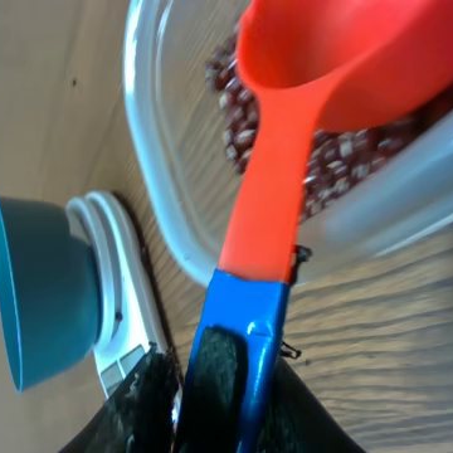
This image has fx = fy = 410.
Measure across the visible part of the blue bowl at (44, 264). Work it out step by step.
True size: about 13.8 cm
Edges: (37, 202), (57, 373)
Apparent size = sqrt((57 - 37)^2 + (373 - 202)^2) = 172 px
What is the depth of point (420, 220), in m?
0.074
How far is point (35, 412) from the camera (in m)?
1.015
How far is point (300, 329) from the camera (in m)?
0.200
